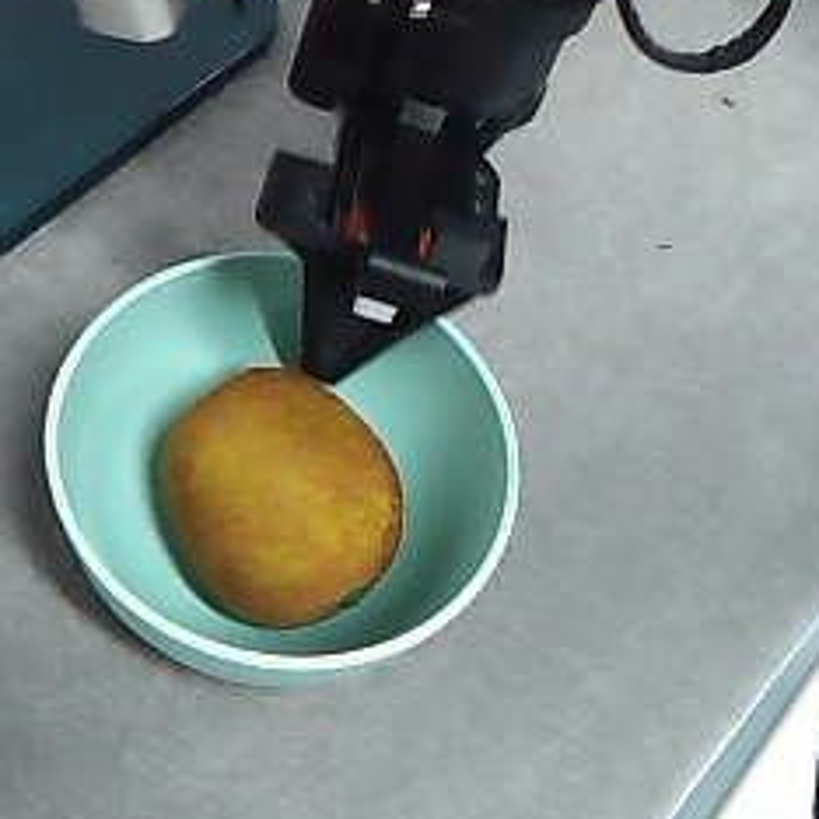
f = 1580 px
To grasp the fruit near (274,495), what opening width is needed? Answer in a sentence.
The width of the fruit near (274,495) is 6.1 cm.
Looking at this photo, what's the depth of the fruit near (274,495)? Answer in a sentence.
The distance between the lens and the fruit near (274,495) is 40.7 cm.
